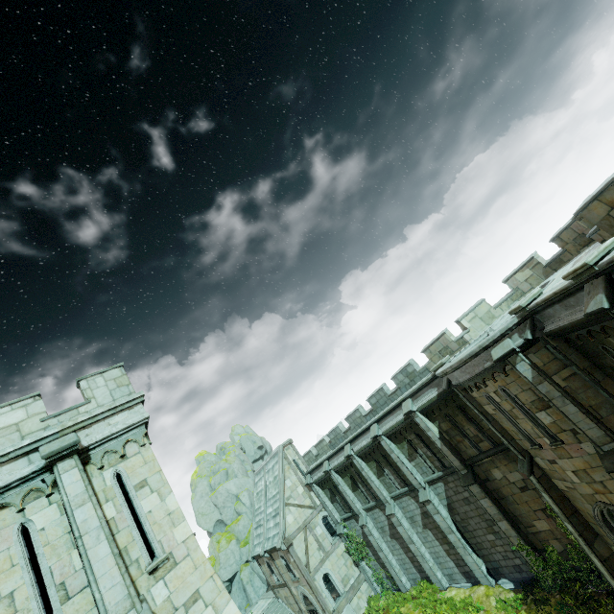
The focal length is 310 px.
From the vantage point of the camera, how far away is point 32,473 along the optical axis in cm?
736

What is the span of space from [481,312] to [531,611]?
14564 millimetres

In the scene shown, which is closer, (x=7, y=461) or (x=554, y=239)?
(x=7, y=461)

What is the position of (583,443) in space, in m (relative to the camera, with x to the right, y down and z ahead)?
(9.44, 4.66, 10.47)

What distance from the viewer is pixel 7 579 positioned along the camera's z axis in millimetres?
6324

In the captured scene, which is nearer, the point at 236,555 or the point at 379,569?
the point at 379,569

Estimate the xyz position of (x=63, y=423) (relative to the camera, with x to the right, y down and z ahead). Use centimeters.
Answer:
(-643, 308, 812)

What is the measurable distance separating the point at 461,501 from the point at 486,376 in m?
9.90

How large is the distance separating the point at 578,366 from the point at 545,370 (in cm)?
95

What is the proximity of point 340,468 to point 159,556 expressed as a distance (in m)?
19.4

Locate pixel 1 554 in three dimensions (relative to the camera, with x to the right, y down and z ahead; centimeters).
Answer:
(-649, 525, 652)

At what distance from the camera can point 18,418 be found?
793cm

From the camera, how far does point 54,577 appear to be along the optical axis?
6.60m

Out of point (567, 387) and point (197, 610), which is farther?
point (567, 387)

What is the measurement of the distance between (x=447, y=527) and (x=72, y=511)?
19.1 metres

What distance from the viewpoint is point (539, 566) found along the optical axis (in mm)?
14297

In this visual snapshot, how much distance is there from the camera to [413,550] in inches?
794

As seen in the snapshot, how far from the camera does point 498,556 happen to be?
16.4 metres

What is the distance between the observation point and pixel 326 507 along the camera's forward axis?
2666 cm

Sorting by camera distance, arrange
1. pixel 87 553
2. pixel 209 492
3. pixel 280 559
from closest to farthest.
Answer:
pixel 87 553, pixel 280 559, pixel 209 492

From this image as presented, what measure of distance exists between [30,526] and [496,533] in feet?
65.8

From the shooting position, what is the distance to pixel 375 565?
24016 millimetres

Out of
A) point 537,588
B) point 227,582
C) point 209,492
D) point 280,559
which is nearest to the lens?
point 537,588
